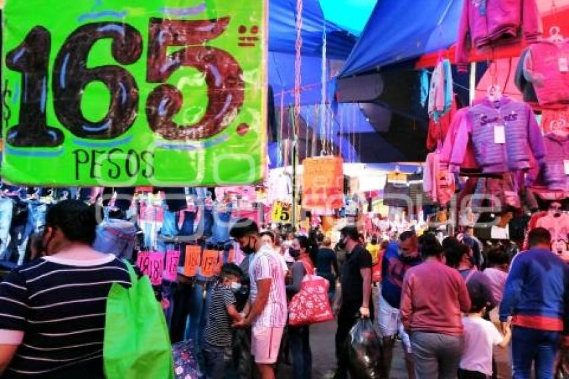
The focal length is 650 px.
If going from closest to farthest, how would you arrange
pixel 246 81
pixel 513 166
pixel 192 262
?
pixel 246 81, pixel 513 166, pixel 192 262

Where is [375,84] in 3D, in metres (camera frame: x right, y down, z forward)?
(1.22, -1.41, 8.70)

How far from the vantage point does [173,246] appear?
25.1ft

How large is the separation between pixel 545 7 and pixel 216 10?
4.37 meters

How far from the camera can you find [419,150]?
11.0 metres

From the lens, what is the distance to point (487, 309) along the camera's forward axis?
6.17 meters

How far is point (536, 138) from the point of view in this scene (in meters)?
5.84

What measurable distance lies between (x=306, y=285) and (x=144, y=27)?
362 cm

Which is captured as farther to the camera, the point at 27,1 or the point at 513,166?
the point at 513,166

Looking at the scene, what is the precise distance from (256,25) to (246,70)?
29cm

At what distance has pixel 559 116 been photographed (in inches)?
264

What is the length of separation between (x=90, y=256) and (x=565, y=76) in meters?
4.75

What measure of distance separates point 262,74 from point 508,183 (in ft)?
12.5

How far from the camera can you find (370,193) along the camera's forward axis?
2639 centimetres

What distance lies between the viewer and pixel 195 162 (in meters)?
4.03

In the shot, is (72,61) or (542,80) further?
(542,80)

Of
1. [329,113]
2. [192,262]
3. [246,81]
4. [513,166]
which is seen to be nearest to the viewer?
[246,81]

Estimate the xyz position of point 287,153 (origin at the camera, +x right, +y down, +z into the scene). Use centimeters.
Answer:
(8, -99, 1766)

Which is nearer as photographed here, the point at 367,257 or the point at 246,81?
the point at 246,81

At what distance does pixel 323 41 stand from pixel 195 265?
4.86 m

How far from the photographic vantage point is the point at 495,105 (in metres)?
6.00

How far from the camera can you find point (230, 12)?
4.05 m

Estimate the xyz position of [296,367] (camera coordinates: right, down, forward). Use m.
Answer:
(0.13, 1.93, 7.05)
